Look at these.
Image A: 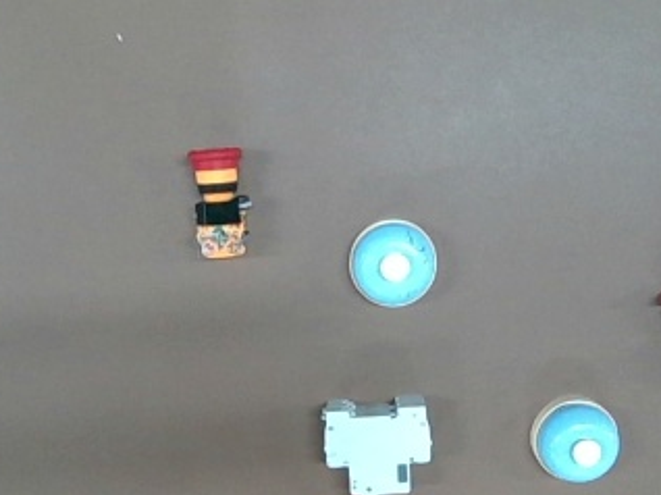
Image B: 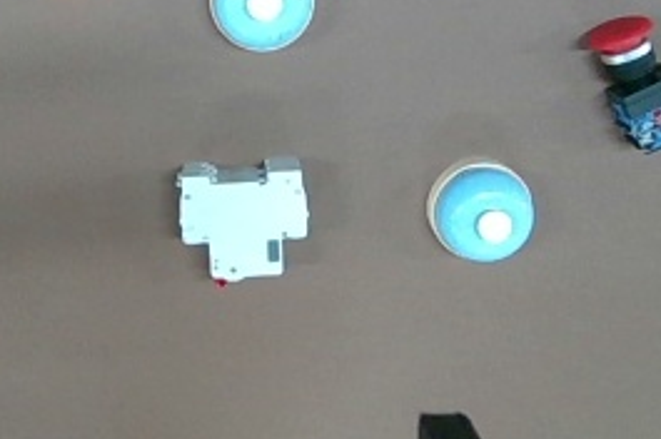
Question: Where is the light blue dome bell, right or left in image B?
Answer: right

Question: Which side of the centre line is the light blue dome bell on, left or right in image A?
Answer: right

